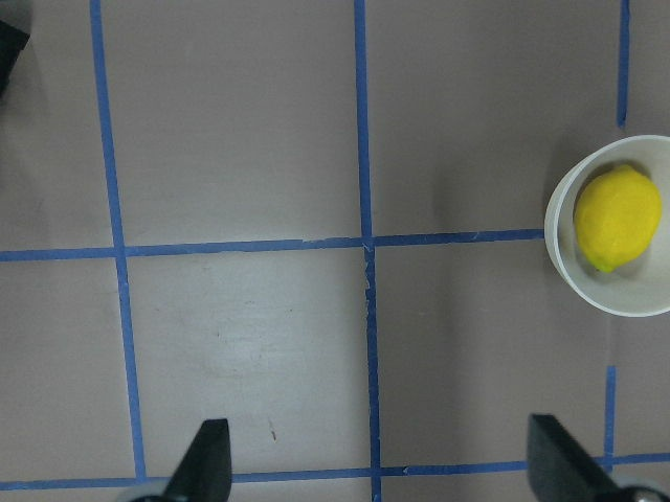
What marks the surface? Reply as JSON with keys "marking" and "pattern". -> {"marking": "blue lines", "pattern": "grid"}
Find the depth of the point at (324, 234). Give it in millimetres. -> 468
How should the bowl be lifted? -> Grip its rim, keeping it level
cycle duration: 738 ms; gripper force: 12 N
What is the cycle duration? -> The cycle duration is 738 ms.
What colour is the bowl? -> White
does the bowl at pixel (629, 297) sit closer to the lens than the point at (595, 463) does -> no
